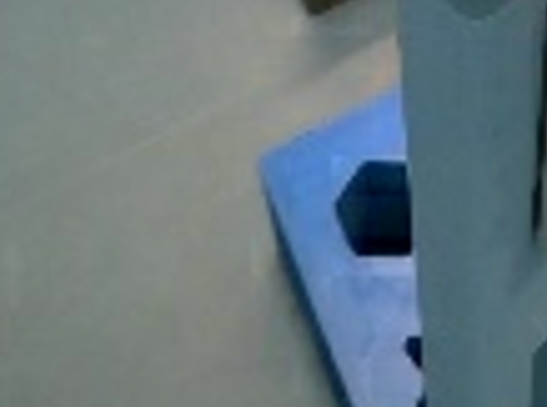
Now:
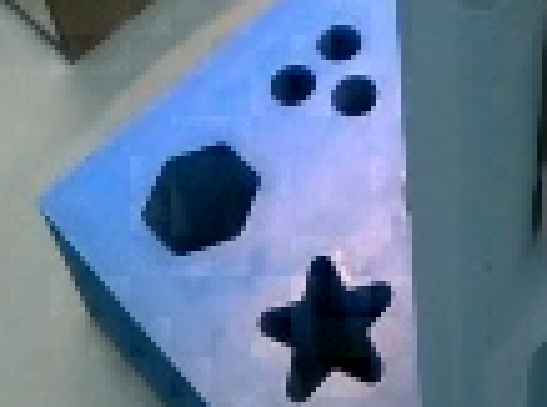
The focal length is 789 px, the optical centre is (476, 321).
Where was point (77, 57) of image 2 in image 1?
[317, 12]
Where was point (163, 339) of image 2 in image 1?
[328, 325]
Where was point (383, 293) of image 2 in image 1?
hidden
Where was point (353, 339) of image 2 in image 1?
hidden
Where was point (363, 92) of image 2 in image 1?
hidden
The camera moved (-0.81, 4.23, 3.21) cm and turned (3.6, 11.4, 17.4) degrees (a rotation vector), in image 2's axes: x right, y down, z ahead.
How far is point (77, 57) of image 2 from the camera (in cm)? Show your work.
Match in image 1: (317, 12)
Lens distortion: small, but non-square pixels can throw off triangulation
Estimated depth: about 40.1 cm
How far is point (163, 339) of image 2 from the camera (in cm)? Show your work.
Match in image 1: (328, 325)
Lens distortion: small
Corrected for the turn = (328, 325) rotated by (-3.6, -11.4, -17.4) degrees = (175, 447)
Disparity in y = 447 - 339 = 108 px
Pixels from centre = 447 - 321 = 126 px
Depth = (focal length * move down - pixels from centre * move ahead) / disparity = (789 * 4.23 - 126 * 3.21) / 108 = (3337.47 - 404.46) / 108 = 2933.01 / 108 = 27.2 cm
